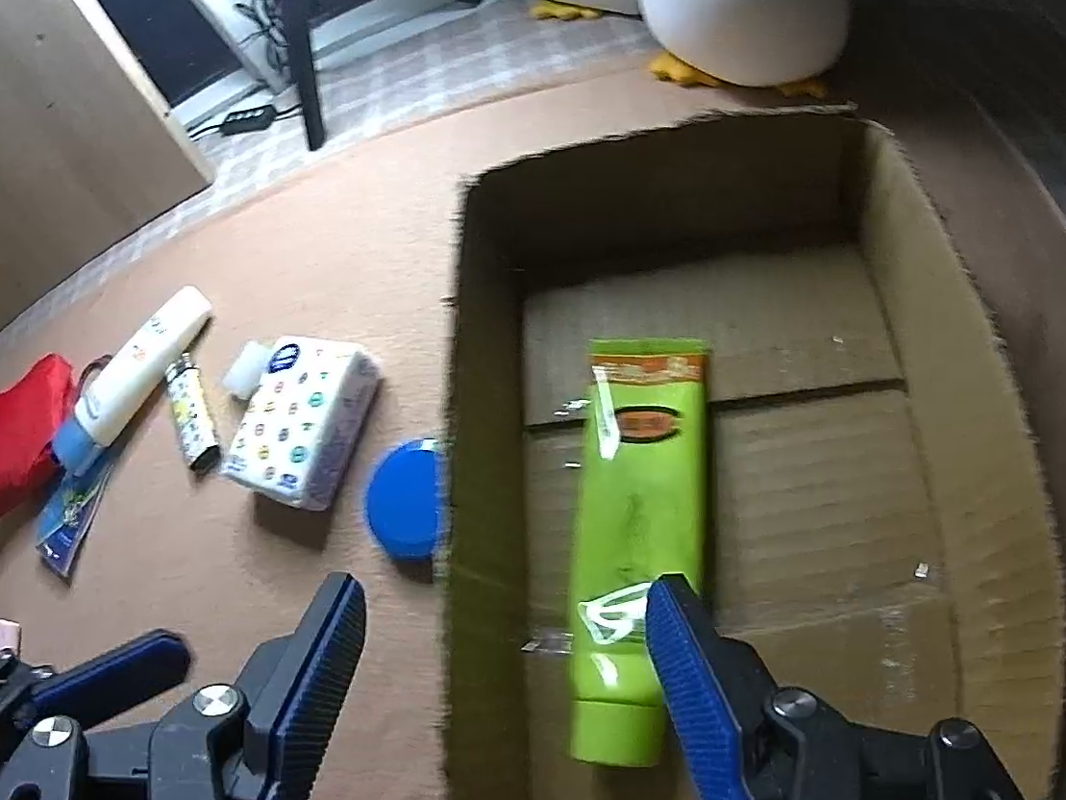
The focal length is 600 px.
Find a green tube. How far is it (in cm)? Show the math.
Location: (635, 545)
Opposite edges: (572, 546), (705, 557)
Size in the image = sqrt((705 - 572)^2 + (557 - 546)^2) = 133 px
Actual size: about 4.5 cm
Distance = focal length * actual size / size in the image = 600 * 4.5 / 133 = 20.3 cm
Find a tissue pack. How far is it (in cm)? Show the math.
Location: (301, 437)
Opposite edges: (270, 497), (336, 341)
Size in the image = sqrt((336 - 270)^2 + (497 - 341)^2) = 169 px
Actual size: about 7.6 cm
Distance = focal length * actual size / size in the image = 600 * 7.6 / 169 = 27.0 cm
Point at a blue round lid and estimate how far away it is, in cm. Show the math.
Location: (407, 499)
Opposite edges: (403, 441), (403, 563)
Size in the image = 563 - 441 = 122 px
Actual size: about 5.1 cm
Distance = focal length * actual size / size in the image = 600 * 5.1 / 122 = 25.1 cm
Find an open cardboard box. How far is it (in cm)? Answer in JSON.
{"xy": [972, 362], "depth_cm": 14.4}
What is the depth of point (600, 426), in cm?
21.4
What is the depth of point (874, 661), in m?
0.161
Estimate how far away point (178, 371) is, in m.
0.328
